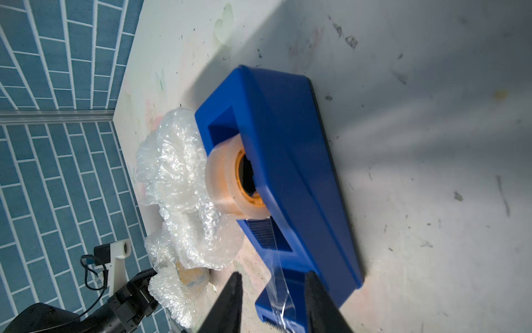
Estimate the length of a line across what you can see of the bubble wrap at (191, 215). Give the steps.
Real span ≈ 13.5 cm
Edge pixels: (156, 130), (213, 268)
Apparent span = sqrt((213 - 156)^2 + (268 - 130)^2) = 149 px
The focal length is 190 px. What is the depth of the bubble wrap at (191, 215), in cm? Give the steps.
Distance from the camera = focal length * real span / apparent span = 190 * 13.5 / 149 = 17.2 cm
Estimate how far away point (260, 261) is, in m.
0.23
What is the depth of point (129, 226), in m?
0.71
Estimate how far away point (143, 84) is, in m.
0.40
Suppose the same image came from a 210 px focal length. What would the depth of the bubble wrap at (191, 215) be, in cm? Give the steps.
Distance from the camera = focal length * real span / apparent span = 210 * 13.5 / 149 = 19.0 cm
